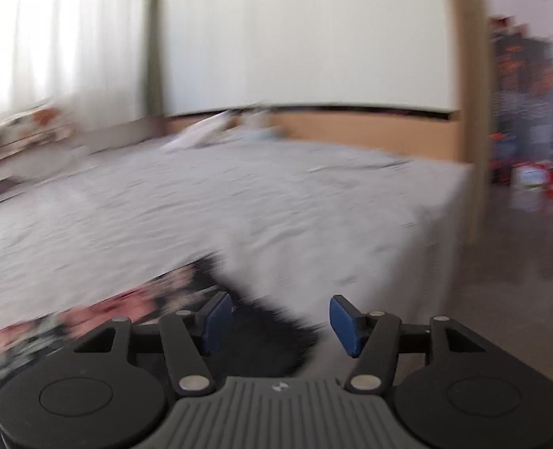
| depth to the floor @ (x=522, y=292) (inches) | 34.6 |
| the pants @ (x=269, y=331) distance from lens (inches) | 8.4 |
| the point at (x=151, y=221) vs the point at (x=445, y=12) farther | point at (x=445, y=12) |
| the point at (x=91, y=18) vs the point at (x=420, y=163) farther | point at (x=91, y=18) |
